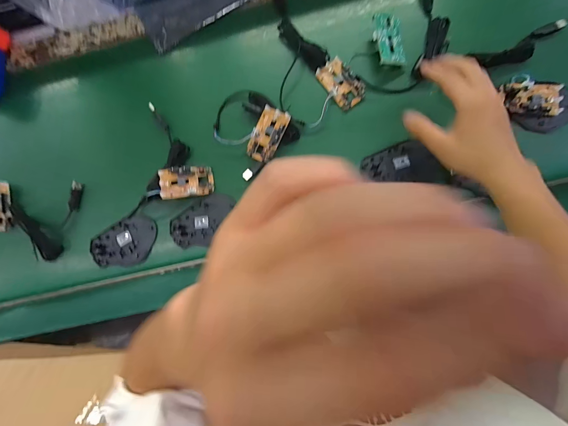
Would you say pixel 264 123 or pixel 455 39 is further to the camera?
pixel 455 39

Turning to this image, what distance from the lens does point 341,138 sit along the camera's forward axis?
432mm

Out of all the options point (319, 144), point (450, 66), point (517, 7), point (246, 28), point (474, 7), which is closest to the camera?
point (450, 66)

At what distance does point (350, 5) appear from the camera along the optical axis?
1.541 feet

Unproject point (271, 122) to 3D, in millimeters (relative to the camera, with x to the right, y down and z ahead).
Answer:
(-19, -142, 432)

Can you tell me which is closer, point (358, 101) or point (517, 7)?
point (358, 101)

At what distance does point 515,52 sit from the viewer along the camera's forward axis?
413 mm

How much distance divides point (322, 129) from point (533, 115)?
1.007 feet

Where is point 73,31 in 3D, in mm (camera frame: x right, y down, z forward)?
(-388, -335, 510)

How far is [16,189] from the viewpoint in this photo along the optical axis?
0.485 metres

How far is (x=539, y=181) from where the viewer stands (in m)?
0.288

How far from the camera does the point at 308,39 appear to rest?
0.454 metres

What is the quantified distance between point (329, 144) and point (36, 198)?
0.517 metres

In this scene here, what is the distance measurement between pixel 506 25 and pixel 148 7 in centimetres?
75.2

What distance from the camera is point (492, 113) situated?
29.6cm

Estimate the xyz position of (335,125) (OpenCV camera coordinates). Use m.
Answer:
(0.082, -0.139, 0.439)

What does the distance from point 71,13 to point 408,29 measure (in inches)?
23.21

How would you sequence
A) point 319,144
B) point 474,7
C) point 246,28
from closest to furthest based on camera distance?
1. point 319,144
2. point 246,28
3. point 474,7

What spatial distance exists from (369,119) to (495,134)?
0.177m

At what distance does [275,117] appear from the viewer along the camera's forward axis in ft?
1.404

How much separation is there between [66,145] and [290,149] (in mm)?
434

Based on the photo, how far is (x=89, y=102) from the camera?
0.514 meters

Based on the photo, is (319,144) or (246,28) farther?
(246,28)
